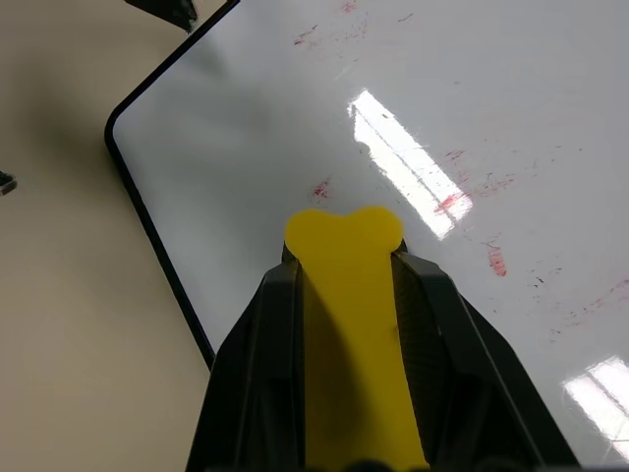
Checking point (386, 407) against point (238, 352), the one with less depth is point (238, 352).
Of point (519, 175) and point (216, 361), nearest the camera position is point (216, 361).
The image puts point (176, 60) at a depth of 17 cm.
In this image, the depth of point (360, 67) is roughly 14 cm.
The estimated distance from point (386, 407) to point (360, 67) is 12 cm.
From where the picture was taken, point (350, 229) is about 10 cm away.
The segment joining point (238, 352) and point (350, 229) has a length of 5 cm.
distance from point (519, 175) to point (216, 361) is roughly 10 cm
